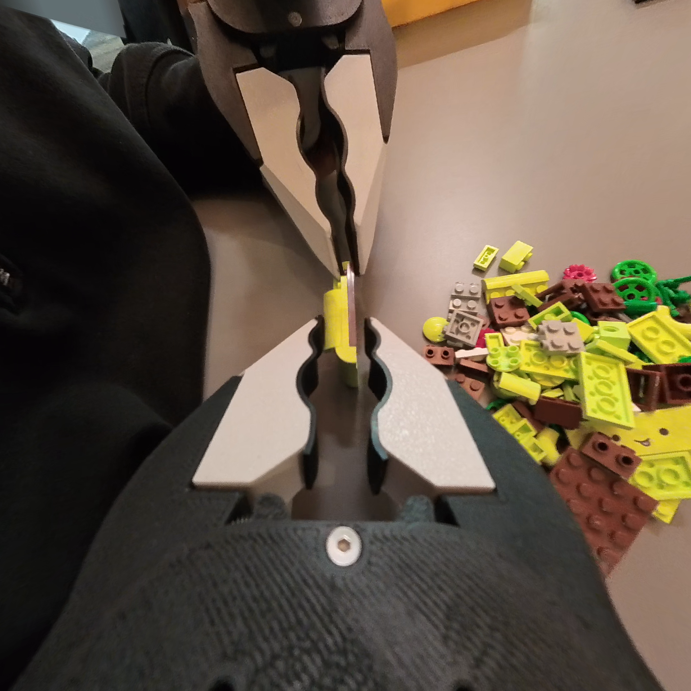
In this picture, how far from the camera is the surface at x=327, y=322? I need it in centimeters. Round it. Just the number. 14
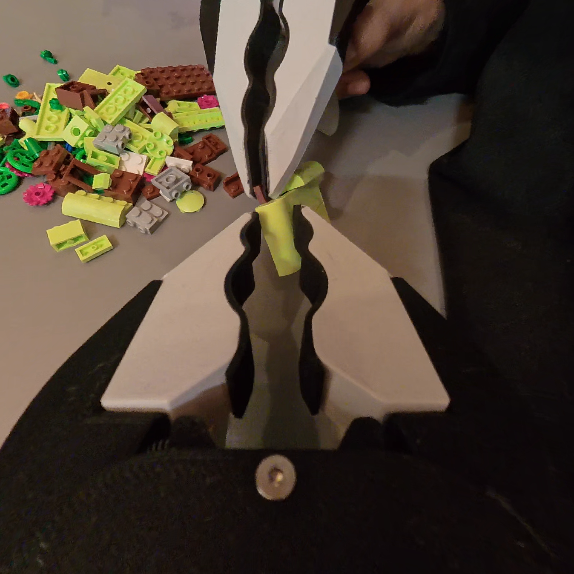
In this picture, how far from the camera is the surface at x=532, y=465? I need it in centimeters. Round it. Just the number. 6
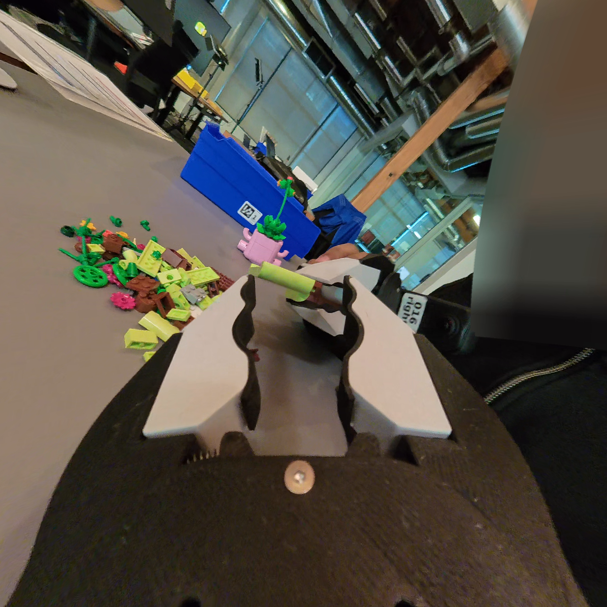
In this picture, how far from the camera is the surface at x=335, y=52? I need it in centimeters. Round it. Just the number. 412
